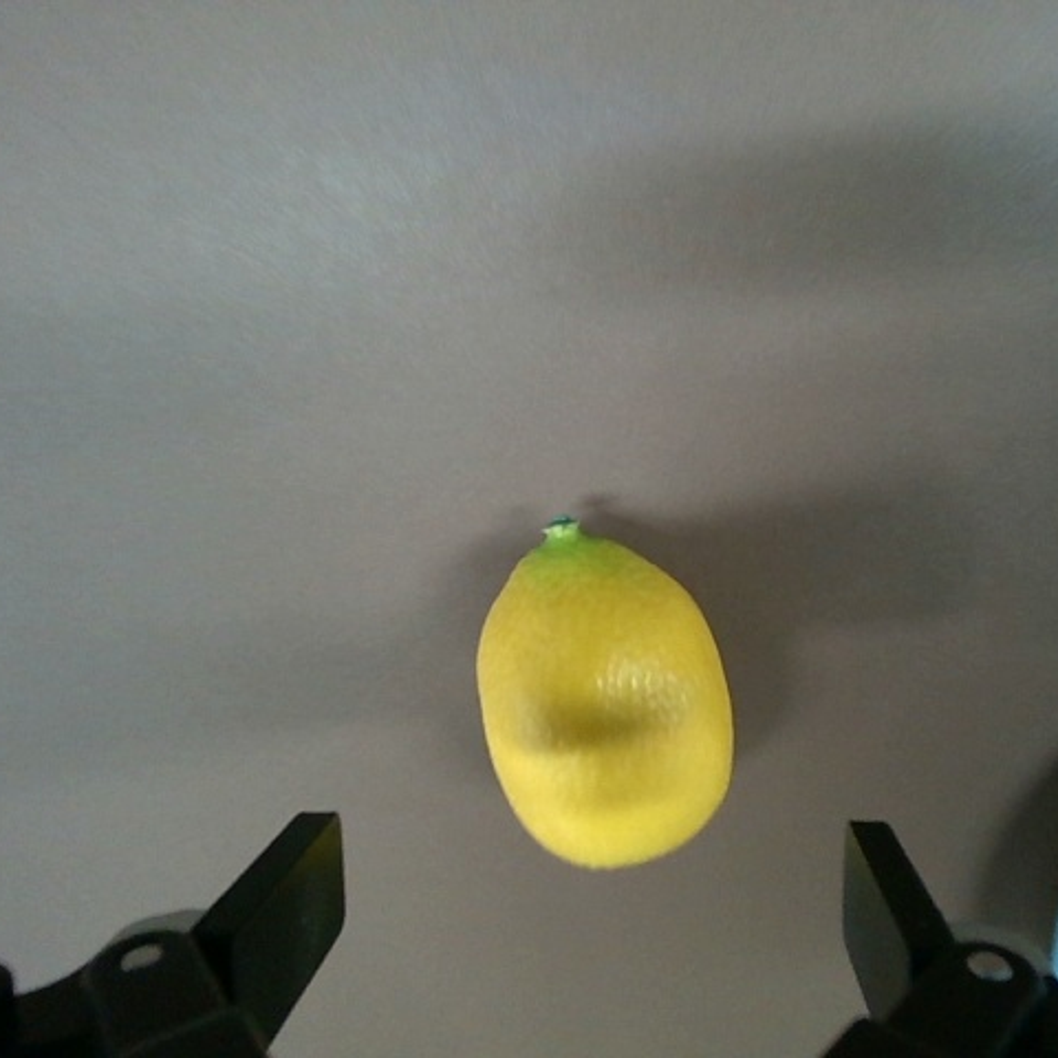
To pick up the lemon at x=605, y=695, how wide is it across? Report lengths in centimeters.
5.8 cm
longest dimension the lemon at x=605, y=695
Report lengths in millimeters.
86 mm
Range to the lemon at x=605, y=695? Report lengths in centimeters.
19.2 cm
